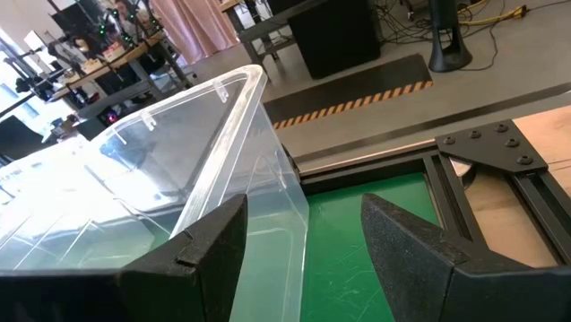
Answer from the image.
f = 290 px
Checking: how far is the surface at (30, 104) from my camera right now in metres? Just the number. 3.4
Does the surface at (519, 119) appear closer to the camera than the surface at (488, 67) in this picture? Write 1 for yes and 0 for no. 1
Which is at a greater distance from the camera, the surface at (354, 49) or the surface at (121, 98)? surface at (121, 98)
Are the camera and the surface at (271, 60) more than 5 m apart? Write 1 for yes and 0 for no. 0
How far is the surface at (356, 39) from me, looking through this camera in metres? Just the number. 2.4
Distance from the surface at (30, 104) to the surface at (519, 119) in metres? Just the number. 4.5
